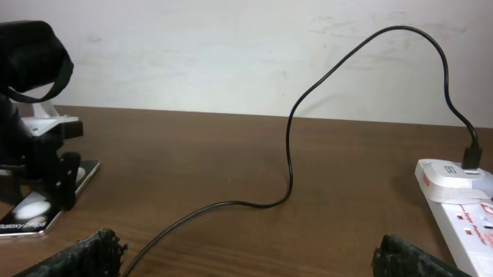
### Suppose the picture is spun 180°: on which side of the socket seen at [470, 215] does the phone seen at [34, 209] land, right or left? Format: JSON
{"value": "right"}

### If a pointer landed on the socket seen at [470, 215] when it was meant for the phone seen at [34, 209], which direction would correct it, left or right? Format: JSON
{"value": "left"}

